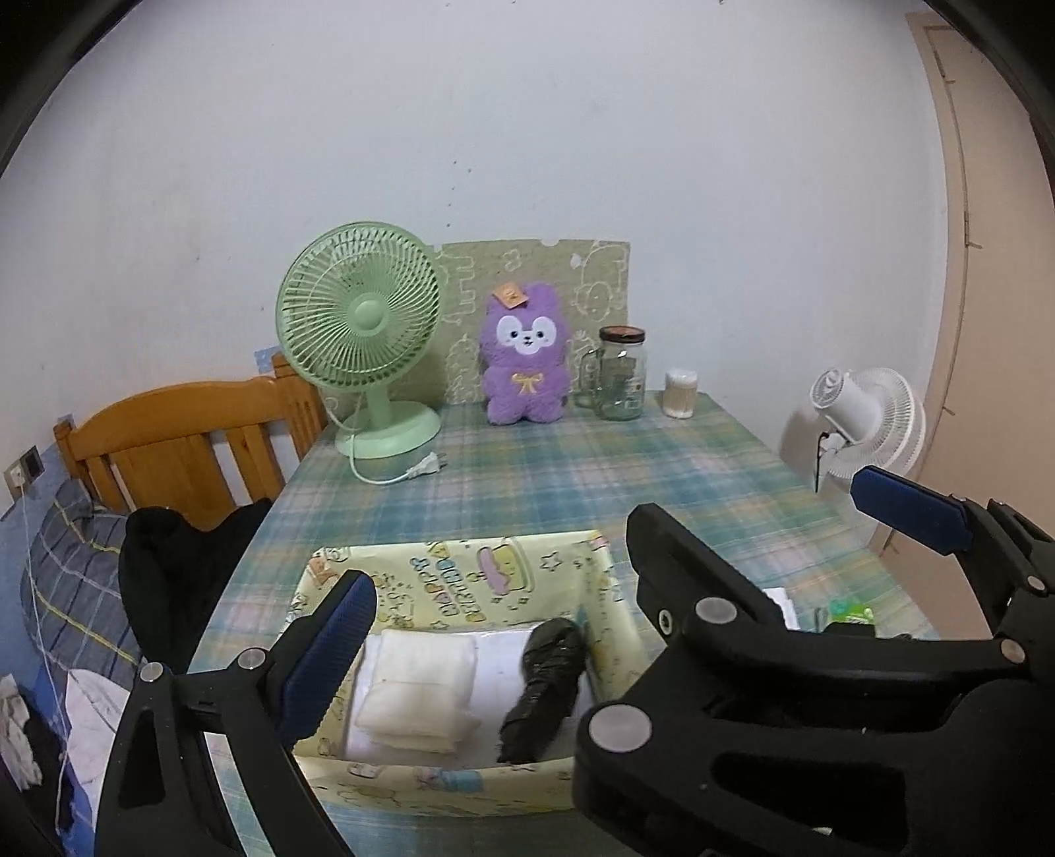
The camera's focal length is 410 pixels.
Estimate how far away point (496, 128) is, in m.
0.481
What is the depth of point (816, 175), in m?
0.529
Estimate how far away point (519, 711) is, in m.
0.201
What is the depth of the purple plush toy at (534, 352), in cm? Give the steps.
Real size ≈ 12.5 cm
Edge pixels: (483, 355), (564, 351)
Size in pixels = √((564 − 483)² + (355 − 351)²) = 81 px
Depth = focal length × real size ÷ size in pixels = 410 × 12.5 ÷ 81 = 63.3 cm
